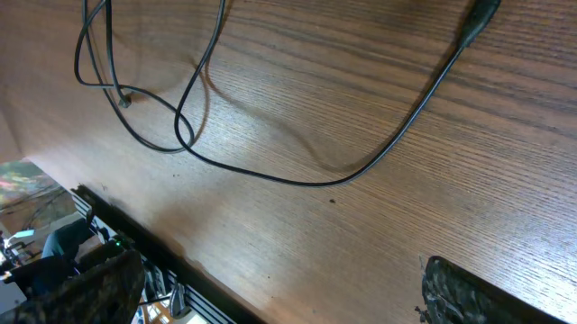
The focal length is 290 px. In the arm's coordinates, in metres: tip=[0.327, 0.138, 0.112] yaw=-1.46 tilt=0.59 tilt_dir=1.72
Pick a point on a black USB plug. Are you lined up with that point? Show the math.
Black USB plug: at (475, 17)
Spot straight below the gripper: (392, 148)
Offset right in the image ≈ 0.029 m
Offset up in the image ≈ 0.075 m
Image right, in the arm's axes = (cos(yaw), sin(yaw)) = (cos(-1.46), sin(-1.46)) = (0.111, -0.994)
Image up, in the arm's axes = (-sin(yaw), cos(yaw)) = (0.994, 0.111)
Move = offset right × image right + offset up × image up = 0.029 × (0.111, -0.994) + 0.075 × (0.994, 0.111) = (0.078, -0.021) m
Target = tip + move = (0.327, 0.138) + (0.078, -0.021) = (0.405, 0.117) m
Distance to move = √(0.078² + (-0.021)²) = 0.081 m
Lined up (within 0.02 m)? 0.081 ≥ 0.02, so no
